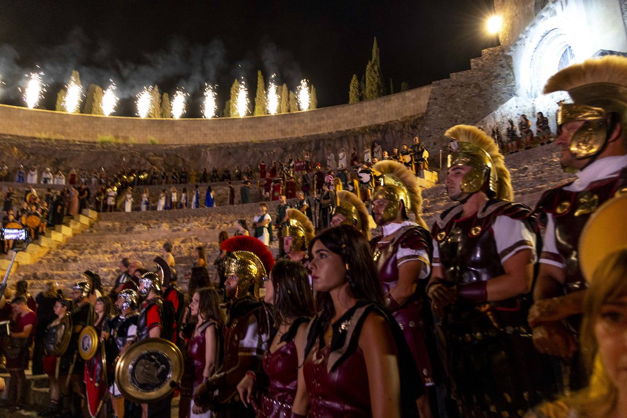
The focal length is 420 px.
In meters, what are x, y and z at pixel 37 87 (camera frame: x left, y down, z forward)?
(25.87, -11.41, 39.75)

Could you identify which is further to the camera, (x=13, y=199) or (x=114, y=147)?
(x=114, y=147)

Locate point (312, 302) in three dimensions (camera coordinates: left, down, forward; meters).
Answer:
(0.00, 0.59, 2.65)

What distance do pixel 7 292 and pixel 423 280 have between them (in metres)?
8.62

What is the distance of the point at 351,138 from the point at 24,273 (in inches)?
845

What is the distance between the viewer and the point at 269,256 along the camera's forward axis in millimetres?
4137

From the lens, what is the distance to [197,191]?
2230 centimetres

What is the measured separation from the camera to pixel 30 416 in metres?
5.93

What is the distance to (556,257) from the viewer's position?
1.98 metres

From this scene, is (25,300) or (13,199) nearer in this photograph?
(25,300)

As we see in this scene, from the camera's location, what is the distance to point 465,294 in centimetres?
236

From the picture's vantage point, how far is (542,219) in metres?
2.12

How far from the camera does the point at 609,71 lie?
78.1 inches

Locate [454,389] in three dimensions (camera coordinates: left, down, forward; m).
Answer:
(-0.82, 1.06, 2.47)

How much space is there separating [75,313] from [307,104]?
45.4m

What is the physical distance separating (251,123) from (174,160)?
6.24 meters

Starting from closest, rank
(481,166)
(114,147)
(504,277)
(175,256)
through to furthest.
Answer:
(504,277)
(481,166)
(175,256)
(114,147)

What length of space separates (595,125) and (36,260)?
633 inches

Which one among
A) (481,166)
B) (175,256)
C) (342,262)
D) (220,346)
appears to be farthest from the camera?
(175,256)

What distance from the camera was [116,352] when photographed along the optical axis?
5.55 meters

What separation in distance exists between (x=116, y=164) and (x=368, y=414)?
1234 inches

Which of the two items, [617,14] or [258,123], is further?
[258,123]

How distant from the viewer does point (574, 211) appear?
1.92 m
